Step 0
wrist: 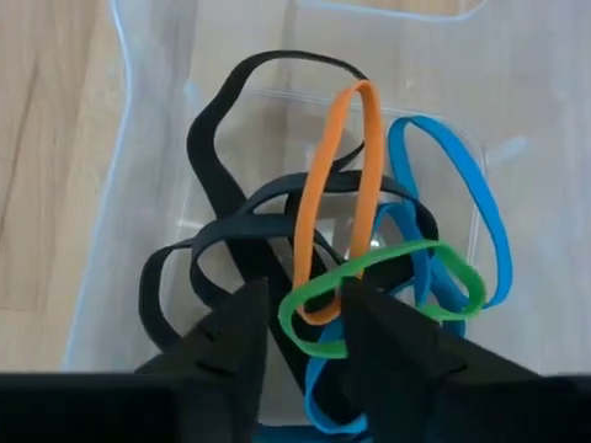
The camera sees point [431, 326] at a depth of 0.077 m.
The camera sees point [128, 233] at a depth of 0.163 m.
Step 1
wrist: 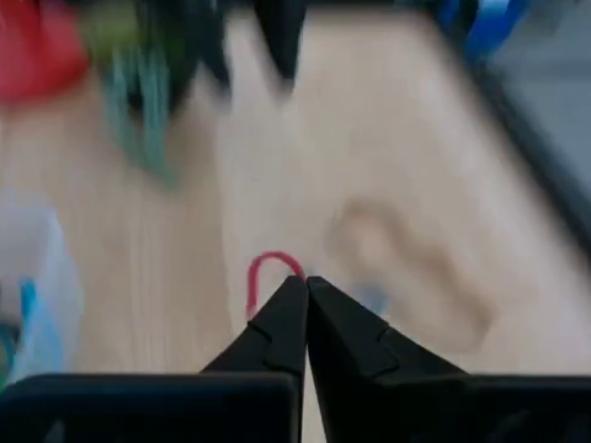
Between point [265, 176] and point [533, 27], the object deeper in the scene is point [533, 27].
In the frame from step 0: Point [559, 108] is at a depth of 0.176 m.
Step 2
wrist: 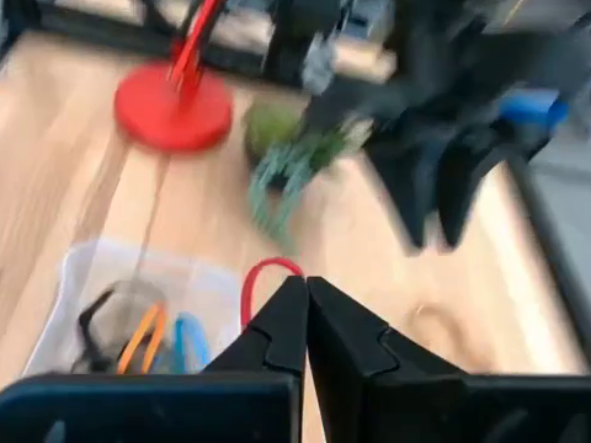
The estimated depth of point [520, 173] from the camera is 0.626 m.
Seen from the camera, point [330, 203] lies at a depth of 0.492 m.
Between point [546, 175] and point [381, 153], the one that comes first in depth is point [381, 153].
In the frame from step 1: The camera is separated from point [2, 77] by 0.352 m.
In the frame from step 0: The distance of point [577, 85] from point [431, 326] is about 0.157 m.
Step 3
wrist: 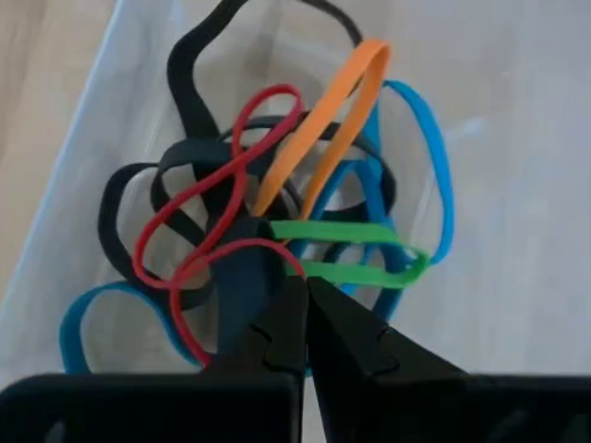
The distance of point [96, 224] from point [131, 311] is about 0.037 m.
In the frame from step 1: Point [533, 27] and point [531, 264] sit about 2.581 m from each other.
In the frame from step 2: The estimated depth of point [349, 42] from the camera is 0.708 m.
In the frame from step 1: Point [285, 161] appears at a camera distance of 0.371 m.
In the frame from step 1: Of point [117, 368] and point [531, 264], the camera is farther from point [531, 264].
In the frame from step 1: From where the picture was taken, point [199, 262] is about 0.300 m away.
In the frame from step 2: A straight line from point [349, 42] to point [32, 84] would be 0.502 m long.
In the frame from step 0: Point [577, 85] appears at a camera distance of 0.178 m.
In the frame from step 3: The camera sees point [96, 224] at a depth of 0.152 m.
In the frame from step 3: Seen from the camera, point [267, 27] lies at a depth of 0.171 m.
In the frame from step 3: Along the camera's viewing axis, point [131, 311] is 0.151 m out.
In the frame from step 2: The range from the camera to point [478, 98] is 0.249 m.
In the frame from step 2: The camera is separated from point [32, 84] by 0.461 m.
